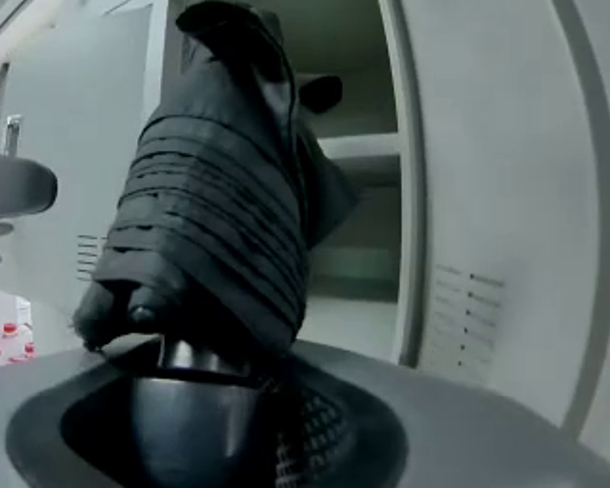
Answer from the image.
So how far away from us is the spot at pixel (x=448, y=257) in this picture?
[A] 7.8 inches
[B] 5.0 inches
[A] 7.8 inches
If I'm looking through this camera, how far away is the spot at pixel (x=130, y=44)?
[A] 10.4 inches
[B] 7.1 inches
[A] 10.4 inches
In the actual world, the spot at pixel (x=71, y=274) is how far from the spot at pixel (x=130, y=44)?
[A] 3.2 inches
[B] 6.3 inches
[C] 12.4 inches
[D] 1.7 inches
[C] 12.4 inches
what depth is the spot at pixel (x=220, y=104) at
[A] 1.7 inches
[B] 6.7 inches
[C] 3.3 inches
[C] 3.3 inches
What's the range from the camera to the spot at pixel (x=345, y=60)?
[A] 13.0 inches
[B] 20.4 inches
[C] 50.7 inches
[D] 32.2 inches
[B] 20.4 inches
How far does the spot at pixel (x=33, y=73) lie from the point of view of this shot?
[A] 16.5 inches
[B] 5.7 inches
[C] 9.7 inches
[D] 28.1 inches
[C] 9.7 inches
